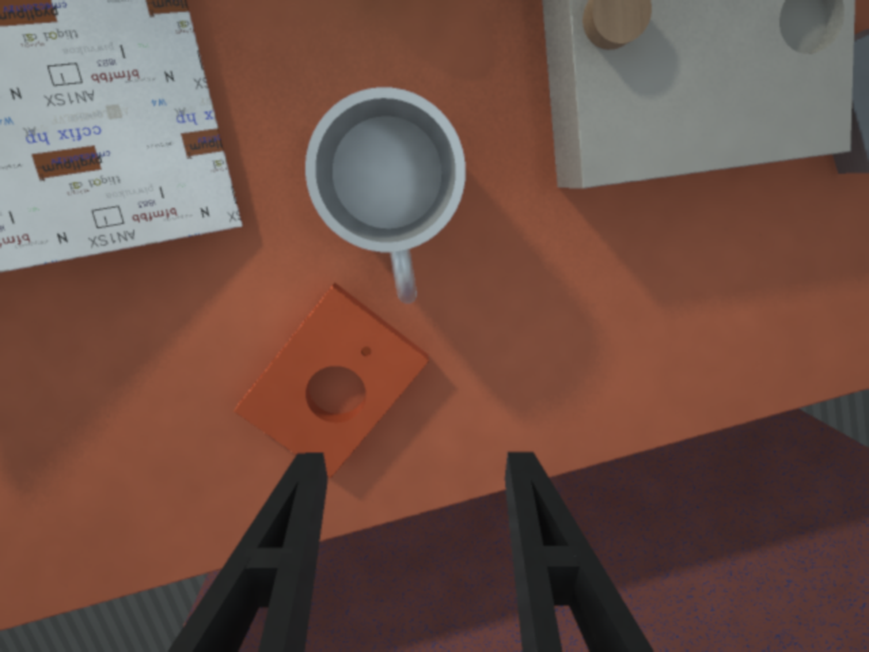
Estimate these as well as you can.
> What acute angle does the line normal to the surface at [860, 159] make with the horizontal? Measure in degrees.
0°
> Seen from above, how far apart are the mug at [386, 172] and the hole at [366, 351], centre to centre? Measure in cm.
10.2 centimetres
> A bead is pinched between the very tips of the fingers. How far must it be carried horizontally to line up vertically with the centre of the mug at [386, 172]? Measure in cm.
5.7 centimetres
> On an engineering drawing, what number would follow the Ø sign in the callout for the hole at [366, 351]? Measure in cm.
0.6 centimetres
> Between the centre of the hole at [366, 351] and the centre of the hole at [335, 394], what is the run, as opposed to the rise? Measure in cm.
3.2 centimetres
